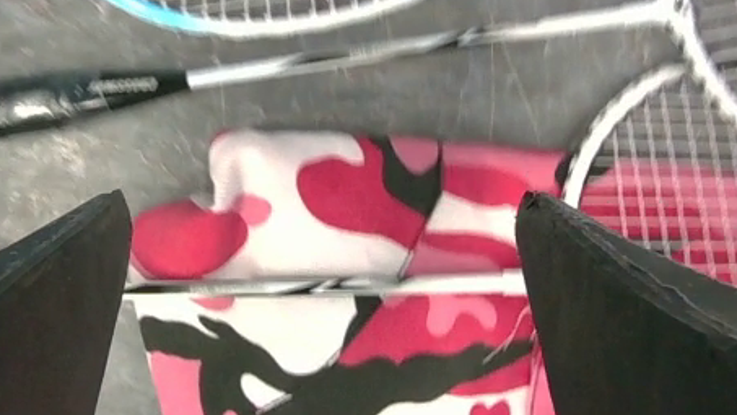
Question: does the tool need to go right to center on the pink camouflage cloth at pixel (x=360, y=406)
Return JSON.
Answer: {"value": true}

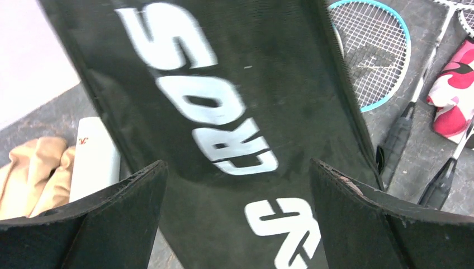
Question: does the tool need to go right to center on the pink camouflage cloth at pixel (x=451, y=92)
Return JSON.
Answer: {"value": true}

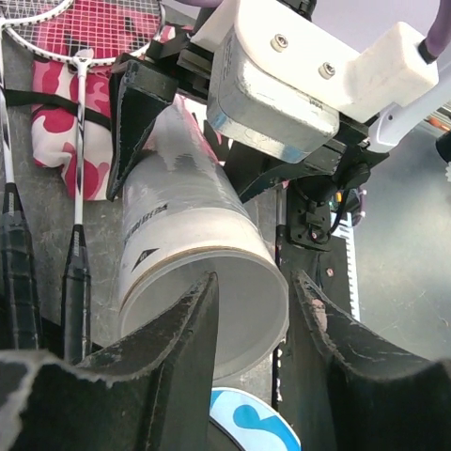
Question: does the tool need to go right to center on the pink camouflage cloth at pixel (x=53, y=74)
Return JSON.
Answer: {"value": false}

